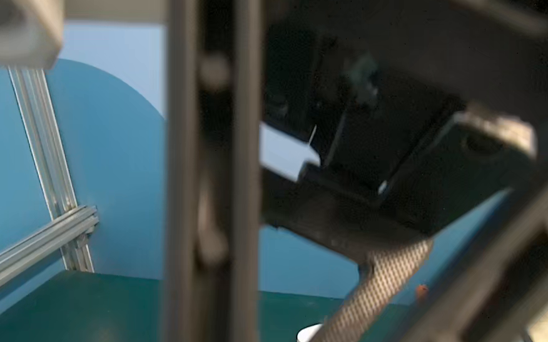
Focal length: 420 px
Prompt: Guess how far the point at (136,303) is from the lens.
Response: I'd estimate 65.2 cm.

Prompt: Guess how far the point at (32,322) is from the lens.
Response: I'd estimate 61.1 cm.

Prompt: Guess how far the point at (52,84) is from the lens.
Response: I'd estimate 71.9 cm.

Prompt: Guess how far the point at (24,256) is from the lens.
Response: I'd estimate 62.8 cm.

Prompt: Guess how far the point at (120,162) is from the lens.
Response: I'd estimate 73.2 cm.

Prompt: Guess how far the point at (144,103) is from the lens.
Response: I'd estimate 69.6 cm.

